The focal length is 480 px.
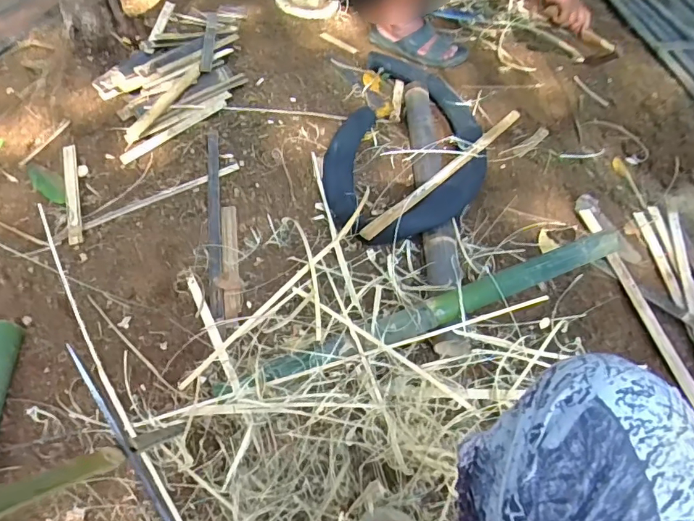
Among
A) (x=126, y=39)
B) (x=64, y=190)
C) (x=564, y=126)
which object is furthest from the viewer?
(x=564, y=126)

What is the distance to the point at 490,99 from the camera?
138.1 cm

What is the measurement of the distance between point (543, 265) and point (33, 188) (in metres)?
1.012

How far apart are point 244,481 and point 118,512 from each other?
0.599ft

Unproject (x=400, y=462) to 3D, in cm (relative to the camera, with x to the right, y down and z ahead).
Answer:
(8.0, 30.6, 73.9)

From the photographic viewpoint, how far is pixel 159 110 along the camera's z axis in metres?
1.038

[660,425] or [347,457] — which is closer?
[660,425]

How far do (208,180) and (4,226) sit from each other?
0.409 m

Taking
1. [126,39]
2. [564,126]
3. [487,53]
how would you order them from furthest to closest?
[487,53], [564,126], [126,39]

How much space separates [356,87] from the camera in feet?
4.274

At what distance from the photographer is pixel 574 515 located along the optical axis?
0.380 metres

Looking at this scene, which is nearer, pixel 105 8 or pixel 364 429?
pixel 364 429

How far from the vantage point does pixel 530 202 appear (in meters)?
1.154

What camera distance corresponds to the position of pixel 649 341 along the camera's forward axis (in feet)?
3.085

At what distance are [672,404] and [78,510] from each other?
0.741 m

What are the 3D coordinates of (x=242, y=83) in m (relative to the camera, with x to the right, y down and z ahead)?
(-0.251, -0.426, 1.153)

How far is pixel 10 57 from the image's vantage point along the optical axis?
120.4cm

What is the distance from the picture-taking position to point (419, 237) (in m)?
0.993

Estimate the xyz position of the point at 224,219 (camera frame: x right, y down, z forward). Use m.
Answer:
(-0.245, -0.081, 0.954)

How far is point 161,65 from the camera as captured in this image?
1072 mm

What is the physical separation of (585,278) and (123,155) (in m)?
0.995

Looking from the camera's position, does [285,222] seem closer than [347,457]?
No

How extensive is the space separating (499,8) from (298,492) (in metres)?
1.679
